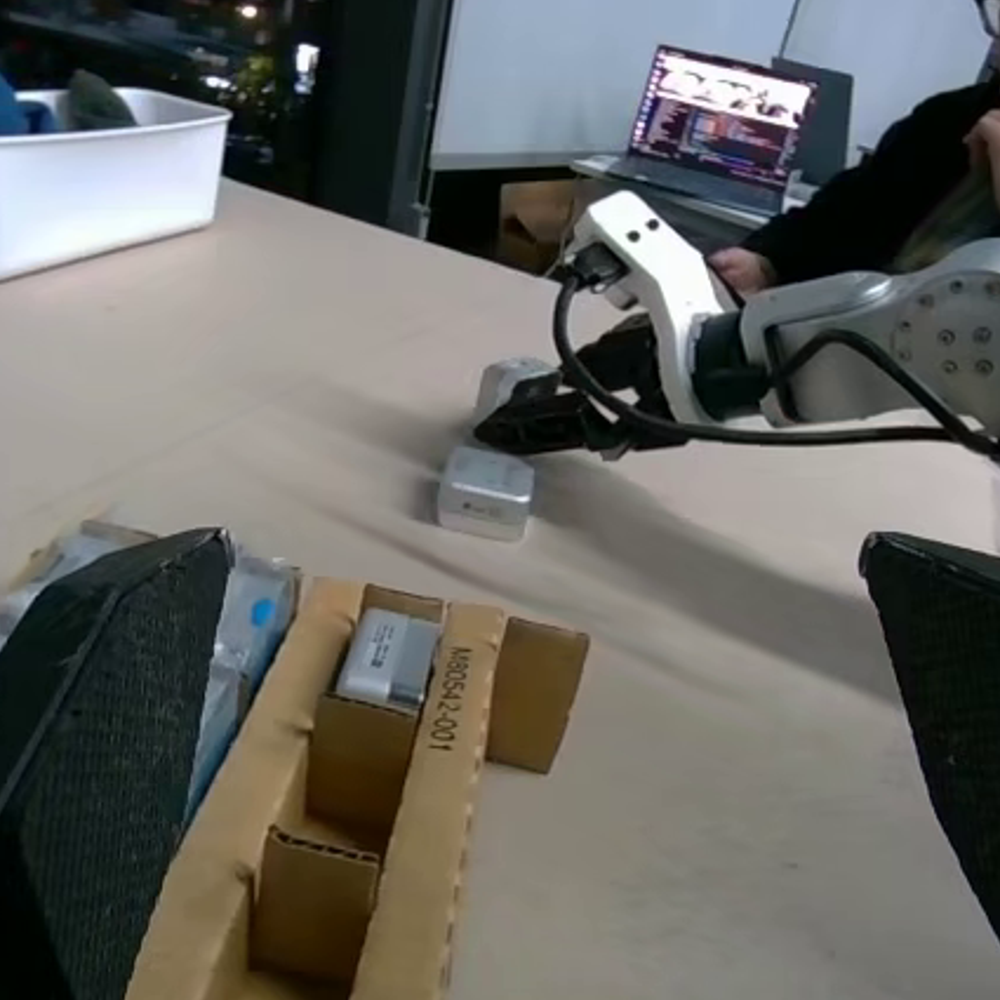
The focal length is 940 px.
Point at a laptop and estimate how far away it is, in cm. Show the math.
Position in the image: (718, 128)
Opposite edges: (638, 109), (795, 150)
Apparent size = sqrt((795 - 638)^2 + (150 - 109)^2) = 162 px
Real size ≈ 26.7 cm
Distance = focal length * real size / apparent size = 940 * 26.7 / 162 = 154.9 cm
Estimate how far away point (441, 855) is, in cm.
19.5
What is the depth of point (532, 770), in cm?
28.5
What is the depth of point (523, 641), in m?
0.265
